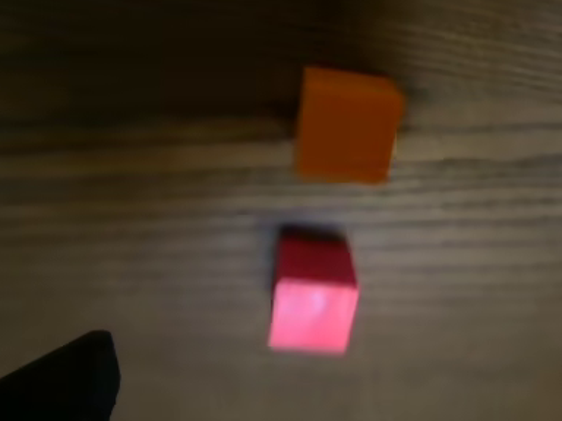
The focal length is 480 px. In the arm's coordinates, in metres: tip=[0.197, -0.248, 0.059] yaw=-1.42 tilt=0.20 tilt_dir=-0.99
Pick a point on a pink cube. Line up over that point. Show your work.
Pink cube: at (313, 309)
Going straight down, the gripper lands at: (316, 216)
Gap right in the image: about -0.003 m
Gap up in the image: about -0.019 m
Image right, in the arm's axes = (cos(yaw), sin(yaw)) = (cos(-1.42), sin(-1.42)) = (0.150, -0.989)
Image up, in the arm's axes = (-sin(yaw), cos(yaw)) = (0.989, 0.150)
Move = gap right * image right + gap up * image up = -0.003 * (0.150, -0.989) + (-0.019) * (0.989, 0.150) = (-0.019, 0.000) m
New position = tip + move = (0.197, -0.248) + (-0.019, 0.000) = (0.178, -0.248) m
Distance to move = sqrt((-0.019)^2 + 0.000^2) = 0.019 m
Lined up before moving (within 0.02 m)? 0.019 < 0.02, so yes
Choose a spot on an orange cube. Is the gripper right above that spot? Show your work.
Orange cube: at (349, 123)
Going straight down, the gripper lands at: (316, 216)
Gap right in the image: about 0.008 m
Gap up in the image: about 0.038 m
Image right, in the arm's axes = (cos(yaw), sin(yaw)) = (cos(-1.42), sin(-1.42)) = (0.150, -0.989)
Image up, in the arm's axes = (-sin(yaw), cos(yaw)) = (0.989, 0.150)
Move = gap right * image right + gap up * image up = 0.008 * (0.150, -0.989) + 0.038 * (0.989, 0.150) = (0.039, -0.002) m
New position = tip + move = (0.197, -0.248) + (0.039, -0.002) = (0.236, -0.250) m
Distance to move = sqrt(0.039^2 + (-0.002)^2) = 0.039 m
Lined up (within 0.02 m)? 0.039 >= 0.02, so no
